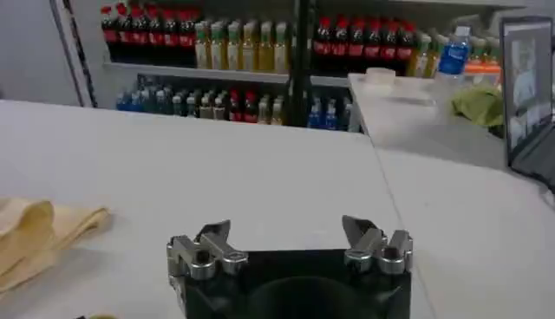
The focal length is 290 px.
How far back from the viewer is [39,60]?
1.986 metres

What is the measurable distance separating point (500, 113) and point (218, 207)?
2.357 ft

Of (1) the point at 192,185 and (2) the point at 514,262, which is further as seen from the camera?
(1) the point at 192,185

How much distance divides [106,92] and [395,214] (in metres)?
2.268

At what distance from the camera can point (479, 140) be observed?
0.618 meters

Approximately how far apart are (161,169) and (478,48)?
136.5 centimetres

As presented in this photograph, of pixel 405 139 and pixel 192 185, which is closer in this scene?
pixel 192 185

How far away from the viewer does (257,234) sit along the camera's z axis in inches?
13.29

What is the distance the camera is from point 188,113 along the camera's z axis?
1441mm

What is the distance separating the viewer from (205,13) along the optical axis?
1497mm

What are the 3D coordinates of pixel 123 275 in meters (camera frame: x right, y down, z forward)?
(-0.155, 0.108, 0.280)

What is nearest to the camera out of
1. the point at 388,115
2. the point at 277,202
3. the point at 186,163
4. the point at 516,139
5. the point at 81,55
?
the point at 277,202

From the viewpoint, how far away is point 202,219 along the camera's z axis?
0.356 m

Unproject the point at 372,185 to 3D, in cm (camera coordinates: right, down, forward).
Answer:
(14.1, 3.1, 44.3)

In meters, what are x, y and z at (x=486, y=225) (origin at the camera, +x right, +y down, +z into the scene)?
(0.270, 0.079, 0.373)

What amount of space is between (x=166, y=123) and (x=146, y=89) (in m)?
1.051

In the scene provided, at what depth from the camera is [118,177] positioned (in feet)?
1.398

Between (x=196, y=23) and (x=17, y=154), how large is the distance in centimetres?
101.1

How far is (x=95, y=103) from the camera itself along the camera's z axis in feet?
4.458

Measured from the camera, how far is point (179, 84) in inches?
61.67

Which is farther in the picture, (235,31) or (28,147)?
(235,31)

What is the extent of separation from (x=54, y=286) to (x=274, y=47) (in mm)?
1203

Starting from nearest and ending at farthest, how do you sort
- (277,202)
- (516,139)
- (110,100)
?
1. (277,202)
2. (516,139)
3. (110,100)
